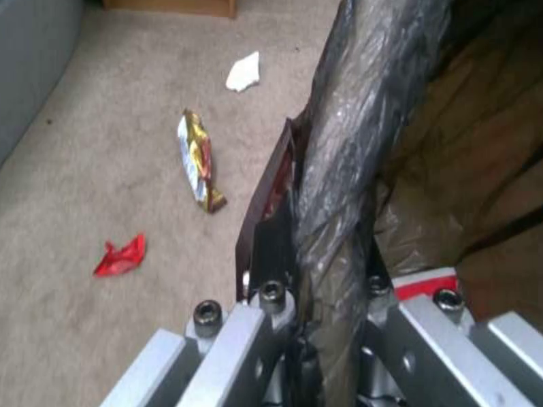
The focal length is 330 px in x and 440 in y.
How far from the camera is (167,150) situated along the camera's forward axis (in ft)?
2.02

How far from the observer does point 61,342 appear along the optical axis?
40.5 cm

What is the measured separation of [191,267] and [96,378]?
154 mm

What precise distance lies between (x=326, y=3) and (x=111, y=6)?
0.66 m

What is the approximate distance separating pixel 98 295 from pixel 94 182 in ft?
0.56

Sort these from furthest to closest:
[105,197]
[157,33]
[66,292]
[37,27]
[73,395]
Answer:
[157,33] → [37,27] → [105,197] → [66,292] → [73,395]

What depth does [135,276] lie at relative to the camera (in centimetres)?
46.6

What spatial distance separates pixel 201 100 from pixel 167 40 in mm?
234

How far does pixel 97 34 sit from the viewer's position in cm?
83.9

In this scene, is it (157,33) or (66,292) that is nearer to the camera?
(66,292)

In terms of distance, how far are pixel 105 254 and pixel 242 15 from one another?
2.360 feet

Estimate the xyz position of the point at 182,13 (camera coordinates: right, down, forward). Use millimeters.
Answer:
(-257, -413, 958)

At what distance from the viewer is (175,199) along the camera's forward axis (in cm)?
54.9

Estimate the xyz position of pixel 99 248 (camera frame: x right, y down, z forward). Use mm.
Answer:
(-248, 48, 482)

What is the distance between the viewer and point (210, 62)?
0.82 meters

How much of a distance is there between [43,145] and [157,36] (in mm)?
389

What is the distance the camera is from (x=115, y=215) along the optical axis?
1.694 feet

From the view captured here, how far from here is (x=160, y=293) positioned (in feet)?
1.50

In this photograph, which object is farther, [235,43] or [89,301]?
[235,43]

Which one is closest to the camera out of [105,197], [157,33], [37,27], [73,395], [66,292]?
[73,395]

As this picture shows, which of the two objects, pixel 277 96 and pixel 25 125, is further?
pixel 277 96

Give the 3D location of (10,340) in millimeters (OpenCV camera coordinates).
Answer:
(-311, 123, 397)

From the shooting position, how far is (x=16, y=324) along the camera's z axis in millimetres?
407
